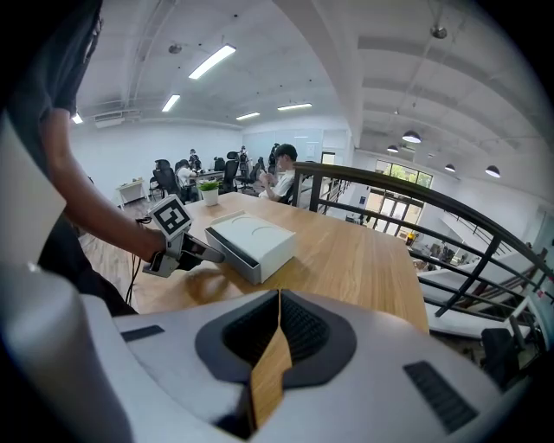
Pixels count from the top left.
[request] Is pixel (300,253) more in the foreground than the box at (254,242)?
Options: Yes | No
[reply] No
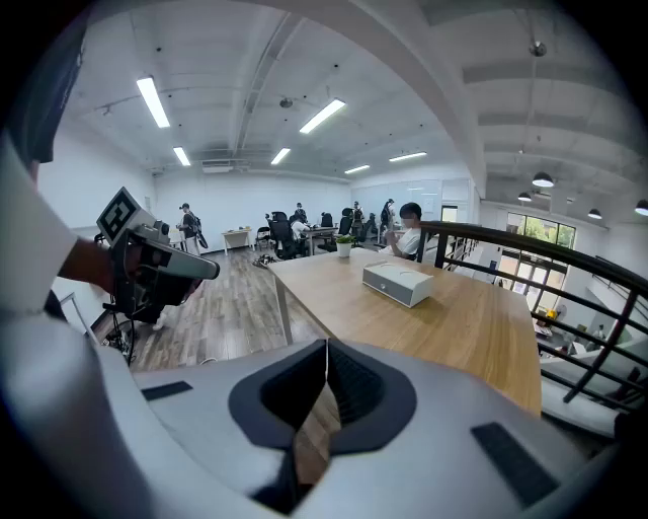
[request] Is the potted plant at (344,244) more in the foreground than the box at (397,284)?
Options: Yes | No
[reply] No
